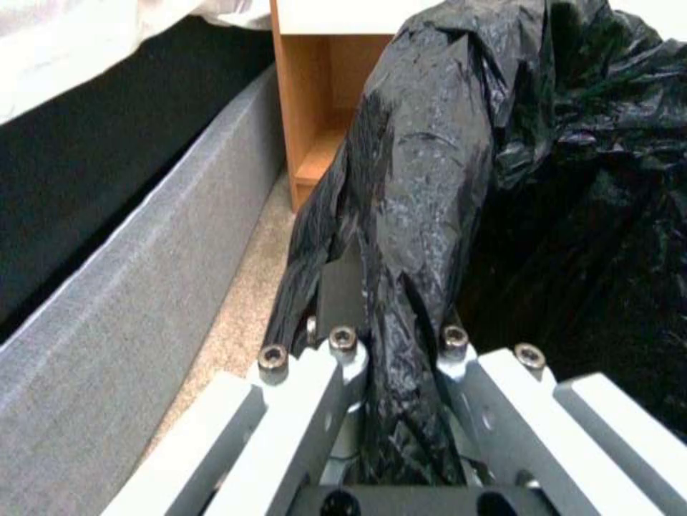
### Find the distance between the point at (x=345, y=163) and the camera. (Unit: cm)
15.5cm

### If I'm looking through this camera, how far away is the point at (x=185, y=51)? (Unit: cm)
50.2cm

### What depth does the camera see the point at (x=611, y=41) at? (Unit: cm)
14.2cm

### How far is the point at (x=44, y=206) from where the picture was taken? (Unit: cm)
32.6cm

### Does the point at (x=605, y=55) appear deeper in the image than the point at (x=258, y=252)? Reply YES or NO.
NO

